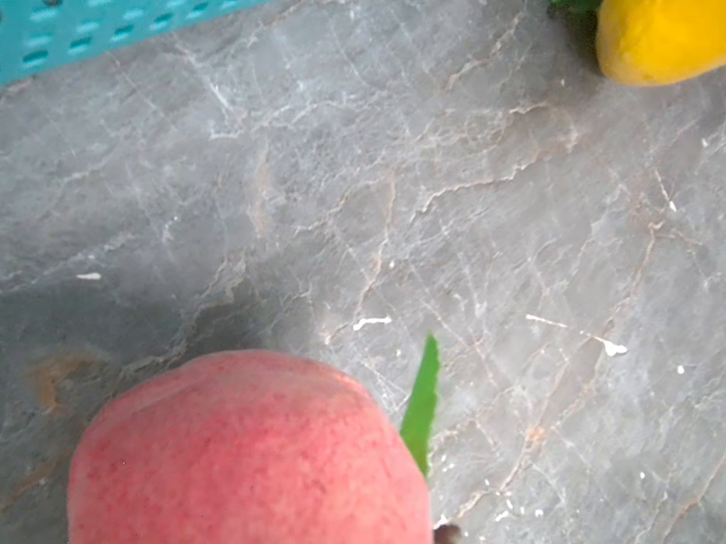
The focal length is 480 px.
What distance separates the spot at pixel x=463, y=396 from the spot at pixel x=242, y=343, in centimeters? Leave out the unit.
9.0
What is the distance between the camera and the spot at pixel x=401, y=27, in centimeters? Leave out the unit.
18.7
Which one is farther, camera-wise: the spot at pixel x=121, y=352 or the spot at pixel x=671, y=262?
spot at pixel x=671, y=262
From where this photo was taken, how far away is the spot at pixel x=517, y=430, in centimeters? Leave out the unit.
19.9
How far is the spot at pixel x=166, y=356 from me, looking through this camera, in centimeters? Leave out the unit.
12.3
